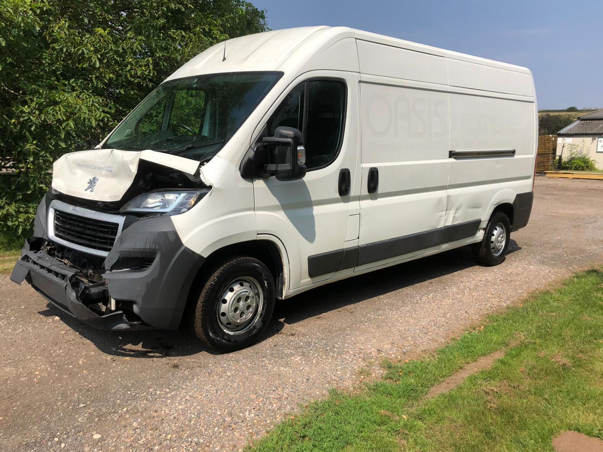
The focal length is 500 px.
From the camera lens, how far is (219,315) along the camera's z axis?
412cm

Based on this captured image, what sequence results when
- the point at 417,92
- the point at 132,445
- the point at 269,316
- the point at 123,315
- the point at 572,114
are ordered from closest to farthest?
the point at 132,445 → the point at 123,315 → the point at 269,316 → the point at 417,92 → the point at 572,114

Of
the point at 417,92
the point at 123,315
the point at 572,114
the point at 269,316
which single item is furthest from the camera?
the point at 572,114

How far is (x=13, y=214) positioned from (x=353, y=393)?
18.9 feet

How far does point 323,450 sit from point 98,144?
3.82 m

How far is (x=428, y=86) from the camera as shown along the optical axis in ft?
18.7

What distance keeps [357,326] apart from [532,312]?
1929 millimetres

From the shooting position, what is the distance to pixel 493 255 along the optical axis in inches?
288

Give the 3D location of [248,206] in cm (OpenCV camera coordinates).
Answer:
(-43, -16, 405)

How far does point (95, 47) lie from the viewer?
24.8 feet

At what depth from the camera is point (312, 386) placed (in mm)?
3770

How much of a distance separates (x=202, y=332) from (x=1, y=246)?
5075 millimetres

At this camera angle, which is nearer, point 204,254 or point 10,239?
point 204,254

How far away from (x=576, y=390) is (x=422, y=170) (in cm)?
275

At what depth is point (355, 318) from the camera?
203 inches

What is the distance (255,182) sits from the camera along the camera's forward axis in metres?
4.08

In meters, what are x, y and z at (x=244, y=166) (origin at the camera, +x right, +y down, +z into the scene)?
(-0.45, -0.47, 3.98)

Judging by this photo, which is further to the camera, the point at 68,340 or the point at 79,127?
the point at 79,127

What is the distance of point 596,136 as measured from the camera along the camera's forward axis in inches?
1469

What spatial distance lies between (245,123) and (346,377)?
2165mm

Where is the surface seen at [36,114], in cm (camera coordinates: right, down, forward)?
(-365, -154, 687)

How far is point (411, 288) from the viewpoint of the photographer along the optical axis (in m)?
6.23

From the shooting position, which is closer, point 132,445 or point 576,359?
point 132,445
